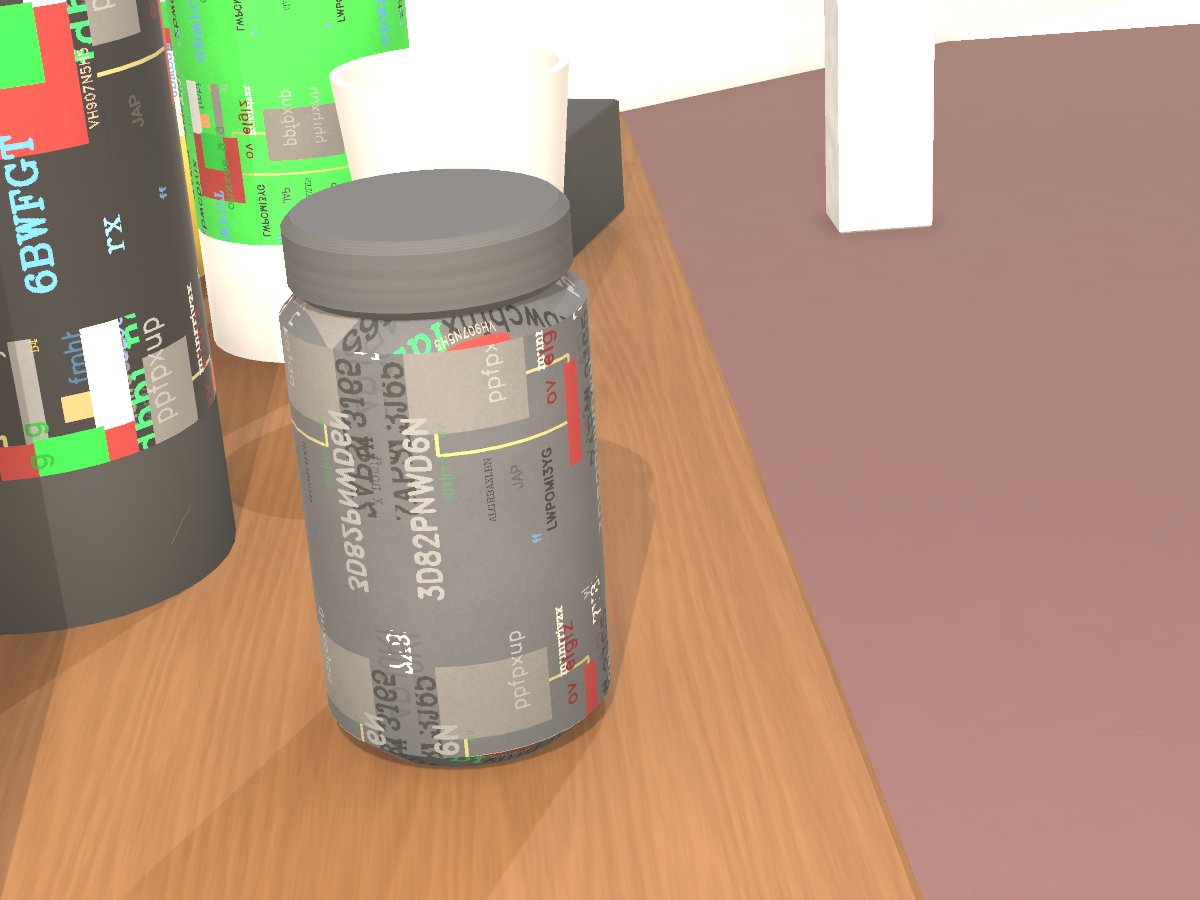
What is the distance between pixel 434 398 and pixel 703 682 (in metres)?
0.103

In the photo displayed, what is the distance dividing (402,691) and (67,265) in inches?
5.12

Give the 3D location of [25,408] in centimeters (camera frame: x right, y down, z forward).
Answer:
(-13.1, -0.9, 43.3)

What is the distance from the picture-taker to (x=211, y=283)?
63.0 cm

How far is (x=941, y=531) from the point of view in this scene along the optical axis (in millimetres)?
2339

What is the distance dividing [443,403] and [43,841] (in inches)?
4.69

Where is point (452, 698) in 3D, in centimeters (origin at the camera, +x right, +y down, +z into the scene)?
(-2.9, 4.9, 37.6)

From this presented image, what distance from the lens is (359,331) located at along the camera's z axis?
1.154 feet

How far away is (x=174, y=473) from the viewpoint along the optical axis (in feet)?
1.513

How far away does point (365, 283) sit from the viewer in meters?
0.347

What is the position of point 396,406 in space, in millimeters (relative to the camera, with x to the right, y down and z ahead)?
(-38, -8, 352)

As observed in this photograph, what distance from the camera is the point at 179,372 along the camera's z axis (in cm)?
45.8

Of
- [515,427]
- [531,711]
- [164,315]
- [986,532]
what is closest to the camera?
[515,427]

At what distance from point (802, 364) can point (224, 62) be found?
235.8 centimetres

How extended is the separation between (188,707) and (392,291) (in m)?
0.124

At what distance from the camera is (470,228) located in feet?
1.147

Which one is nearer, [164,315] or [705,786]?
[705,786]

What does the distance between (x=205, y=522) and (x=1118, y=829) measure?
1430 mm

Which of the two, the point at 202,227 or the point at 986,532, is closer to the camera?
the point at 202,227

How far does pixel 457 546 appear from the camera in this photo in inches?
14.29

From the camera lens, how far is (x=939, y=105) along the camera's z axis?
14.572 feet

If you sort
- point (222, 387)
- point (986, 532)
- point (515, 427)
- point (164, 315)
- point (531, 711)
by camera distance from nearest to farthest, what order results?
point (515, 427) → point (531, 711) → point (164, 315) → point (222, 387) → point (986, 532)

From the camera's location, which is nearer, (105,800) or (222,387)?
(105,800)
